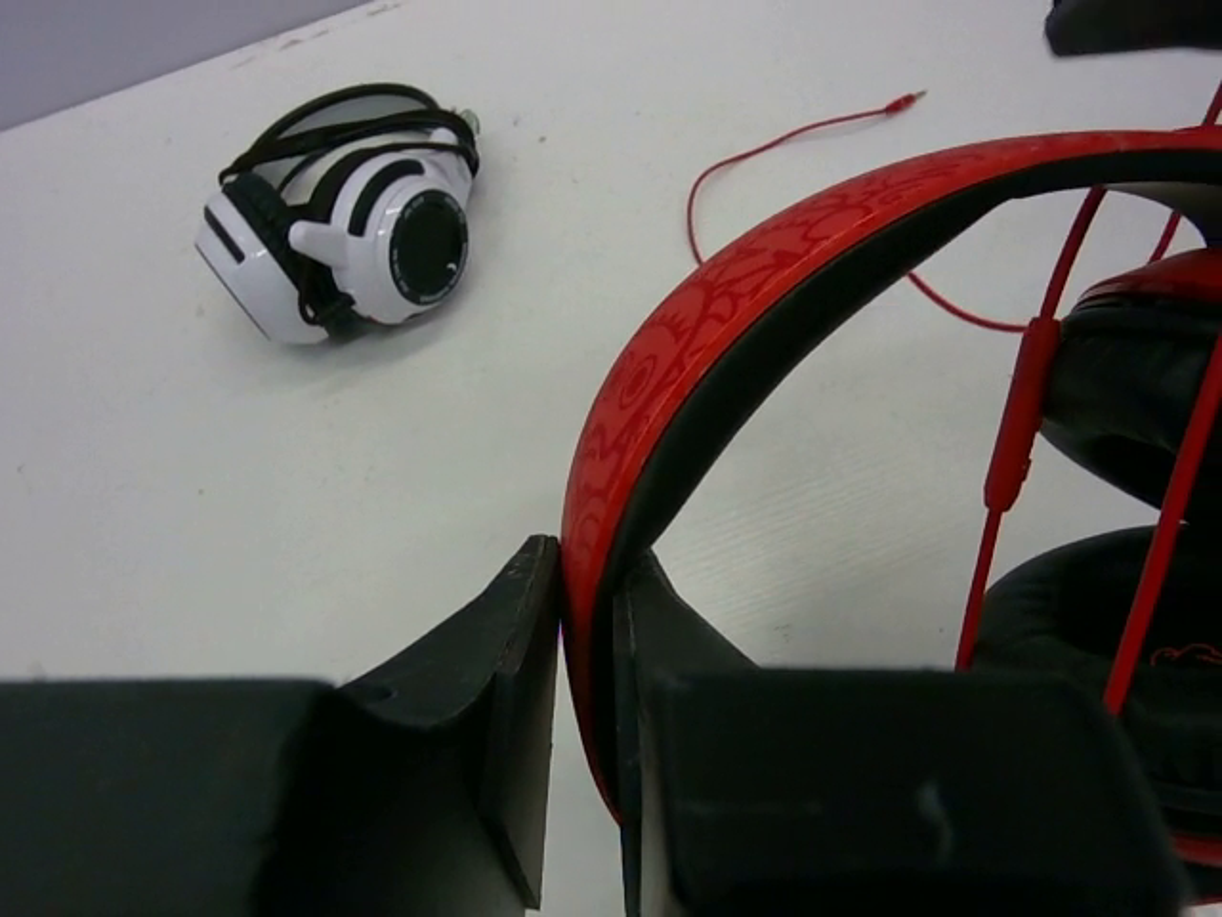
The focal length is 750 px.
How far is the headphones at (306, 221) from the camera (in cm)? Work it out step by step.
Actual size ≈ 16.0 cm
Opposite edges: (198, 246), (470, 184)
Apparent size = √((470 - 198)² + (246 - 184)²) = 279 px
Depth = focal length · actual size / apparent size = 750 · 16.0 / 279 = 43.0 cm
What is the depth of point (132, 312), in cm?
49.3
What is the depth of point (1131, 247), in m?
0.450
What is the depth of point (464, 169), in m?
0.468
